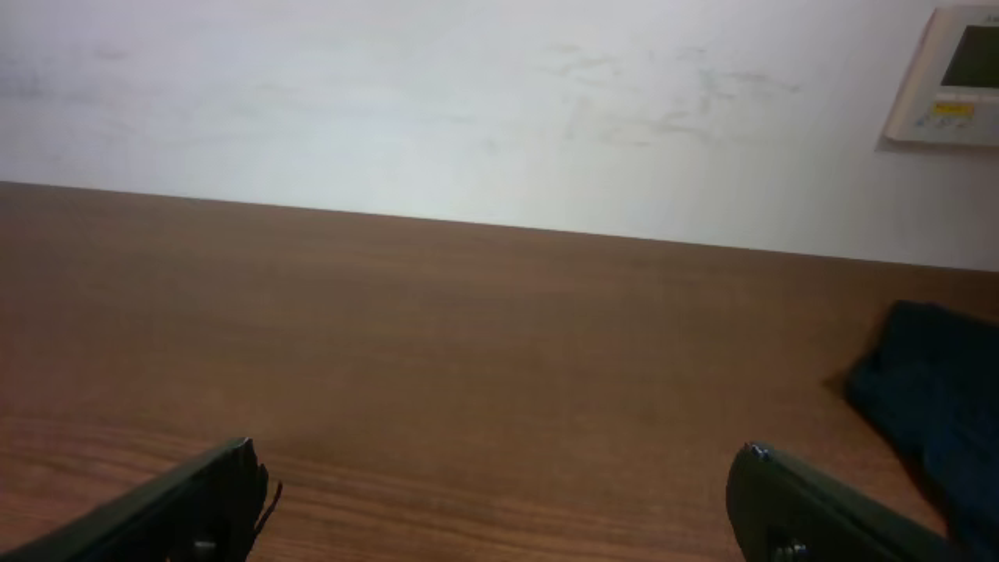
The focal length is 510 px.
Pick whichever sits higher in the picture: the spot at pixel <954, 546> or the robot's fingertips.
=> the robot's fingertips
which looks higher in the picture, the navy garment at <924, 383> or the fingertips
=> the navy garment at <924, 383>
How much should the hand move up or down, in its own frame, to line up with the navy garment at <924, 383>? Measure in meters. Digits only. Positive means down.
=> +0.147
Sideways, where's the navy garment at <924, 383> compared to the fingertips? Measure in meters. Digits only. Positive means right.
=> +0.308
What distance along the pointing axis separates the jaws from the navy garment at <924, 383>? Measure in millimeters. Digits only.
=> 229
